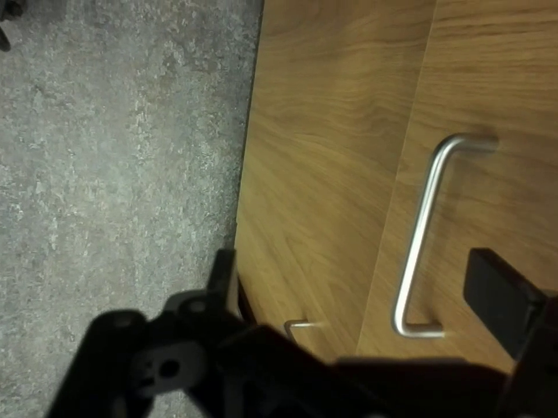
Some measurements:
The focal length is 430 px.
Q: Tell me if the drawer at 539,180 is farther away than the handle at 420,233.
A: no
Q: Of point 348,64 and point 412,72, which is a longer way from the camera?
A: point 348,64
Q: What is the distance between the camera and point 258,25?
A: about 91.6 centimeters
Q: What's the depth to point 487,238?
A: about 21.5 centimeters
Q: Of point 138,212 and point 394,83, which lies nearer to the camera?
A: point 394,83
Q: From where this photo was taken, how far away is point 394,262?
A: about 29.1 centimeters
